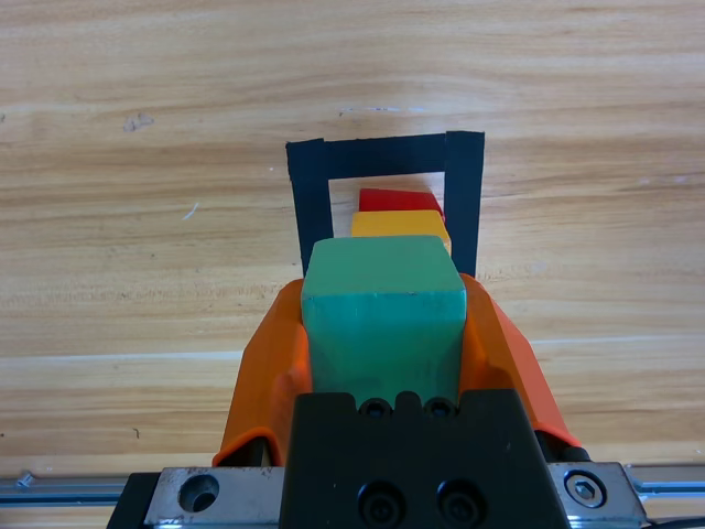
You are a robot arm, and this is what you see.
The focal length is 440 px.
Operator: Say how far the surface at 118,461 is from the red cube at 397,198. In cm, please. Round it.
Robot: 29
Operator: What's the distance from my viewpoint to the tape square at 311,211 (cm)? Round it.
Robot: 24
Operator: I want the one farther from the camera, the red cube at 397,198 or the yellow cube at 399,224.
Robot: red cube
Operator: Please tell me whether the surface at 657,109 or the surface at 411,300 is farther from the camera.
Robot: surface at 657,109
Operator: Estimate the distance from the camera to the surface at 26,197. In cm, please. Round it.
Robot: 24
